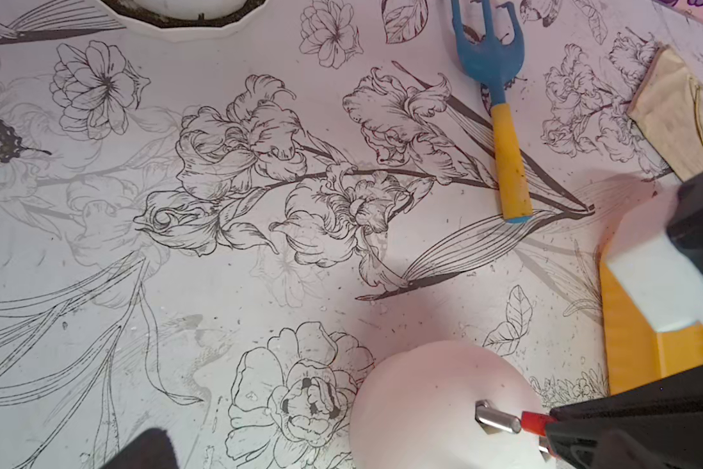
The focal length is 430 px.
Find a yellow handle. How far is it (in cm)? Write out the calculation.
Pixel: (511, 172)
Endpoints: (500, 104), (518, 221)
Apparent size = sqrt((518 - 500)^2 + (221 - 104)^2) = 118 px
Actual size ≈ 10.2 cm
Distance = focal length * actual size / apparent size = 430 * 10.2 / 118 = 37.2 cm
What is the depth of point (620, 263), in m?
0.127
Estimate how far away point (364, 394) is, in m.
0.274
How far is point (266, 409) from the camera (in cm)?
28.6
